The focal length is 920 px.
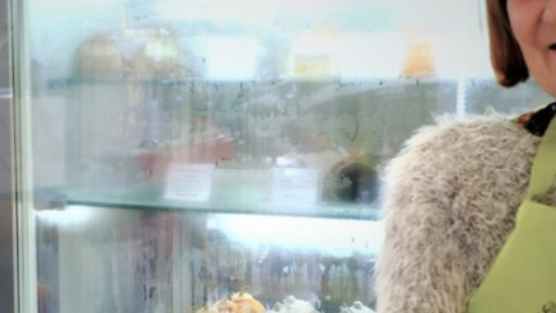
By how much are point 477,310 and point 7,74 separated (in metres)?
0.92

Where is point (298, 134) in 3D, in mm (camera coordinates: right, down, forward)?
(31, -35, 1455)

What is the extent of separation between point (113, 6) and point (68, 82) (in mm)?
177

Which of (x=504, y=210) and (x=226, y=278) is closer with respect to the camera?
(x=504, y=210)

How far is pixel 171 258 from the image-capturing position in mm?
1649

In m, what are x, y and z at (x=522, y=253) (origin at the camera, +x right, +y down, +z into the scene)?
(0.29, 0.11, 1.13)

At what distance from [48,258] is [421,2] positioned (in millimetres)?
847

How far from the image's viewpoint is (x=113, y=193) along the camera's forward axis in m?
1.64

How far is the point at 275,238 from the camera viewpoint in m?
1.54

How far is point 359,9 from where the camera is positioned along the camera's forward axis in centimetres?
137

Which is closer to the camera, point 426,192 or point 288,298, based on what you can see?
point 426,192

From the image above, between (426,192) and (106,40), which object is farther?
(106,40)

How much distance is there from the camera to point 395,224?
1.23m

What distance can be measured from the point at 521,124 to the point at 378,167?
0.25 meters

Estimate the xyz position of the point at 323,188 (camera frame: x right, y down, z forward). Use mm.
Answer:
(70, 49, 1441)

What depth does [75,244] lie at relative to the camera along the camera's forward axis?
5.67 feet

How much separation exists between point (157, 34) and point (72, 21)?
0.18 metres

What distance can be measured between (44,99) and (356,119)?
0.60 metres

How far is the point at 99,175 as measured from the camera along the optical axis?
166 cm

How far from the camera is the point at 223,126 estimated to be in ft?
5.02

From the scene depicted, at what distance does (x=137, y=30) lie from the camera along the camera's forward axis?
1568 mm
